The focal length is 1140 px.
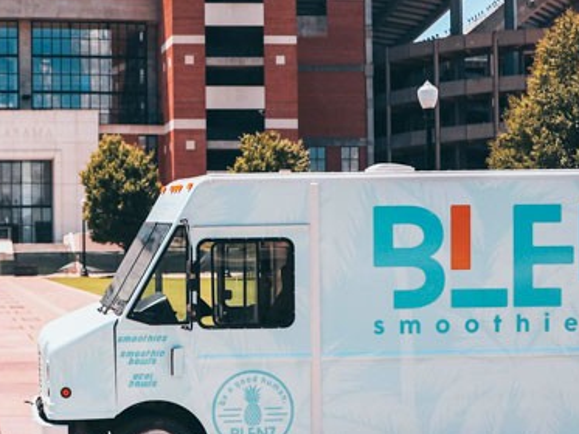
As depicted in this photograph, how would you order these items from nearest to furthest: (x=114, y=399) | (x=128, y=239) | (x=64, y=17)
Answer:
(x=114, y=399) → (x=128, y=239) → (x=64, y=17)

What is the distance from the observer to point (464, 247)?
9689 millimetres

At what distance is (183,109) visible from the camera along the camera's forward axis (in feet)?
253

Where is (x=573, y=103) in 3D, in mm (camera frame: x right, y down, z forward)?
(11493, -4804, 51525)

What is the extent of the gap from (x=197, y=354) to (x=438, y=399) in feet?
6.46

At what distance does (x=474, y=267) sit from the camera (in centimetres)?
970

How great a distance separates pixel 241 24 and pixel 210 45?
105 inches

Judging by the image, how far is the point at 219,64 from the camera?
79.1m

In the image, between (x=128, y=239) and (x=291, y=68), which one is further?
(x=291, y=68)

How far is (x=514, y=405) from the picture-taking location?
9.78 metres

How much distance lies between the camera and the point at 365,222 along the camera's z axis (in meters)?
9.47

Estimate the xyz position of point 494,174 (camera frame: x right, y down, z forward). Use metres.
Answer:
(1.58, -0.34, 9.70)

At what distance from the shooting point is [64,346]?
8896 mm

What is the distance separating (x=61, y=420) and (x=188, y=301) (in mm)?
1391

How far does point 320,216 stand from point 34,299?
29644 mm

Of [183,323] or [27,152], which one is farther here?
[27,152]

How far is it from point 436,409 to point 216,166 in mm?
71436

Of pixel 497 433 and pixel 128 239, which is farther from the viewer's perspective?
pixel 128 239

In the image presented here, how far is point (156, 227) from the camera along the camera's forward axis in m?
9.55

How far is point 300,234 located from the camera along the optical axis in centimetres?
931

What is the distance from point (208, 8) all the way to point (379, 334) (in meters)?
70.3

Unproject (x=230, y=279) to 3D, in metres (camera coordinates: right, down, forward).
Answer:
(-0.48, 0.50, 9.23)

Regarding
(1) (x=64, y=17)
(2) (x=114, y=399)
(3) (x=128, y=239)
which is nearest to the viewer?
(2) (x=114, y=399)
